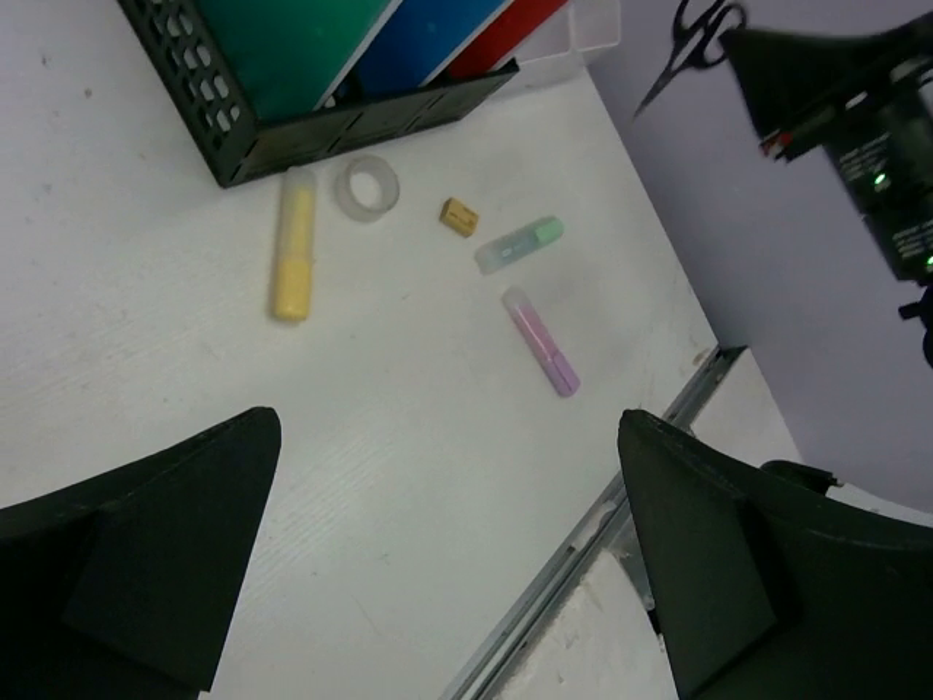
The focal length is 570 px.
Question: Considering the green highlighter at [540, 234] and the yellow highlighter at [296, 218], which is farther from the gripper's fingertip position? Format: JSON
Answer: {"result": "green highlighter"}

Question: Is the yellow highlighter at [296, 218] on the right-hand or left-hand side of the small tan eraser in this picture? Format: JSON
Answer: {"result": "left"}

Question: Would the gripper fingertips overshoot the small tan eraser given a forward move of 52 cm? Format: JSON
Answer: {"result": true}

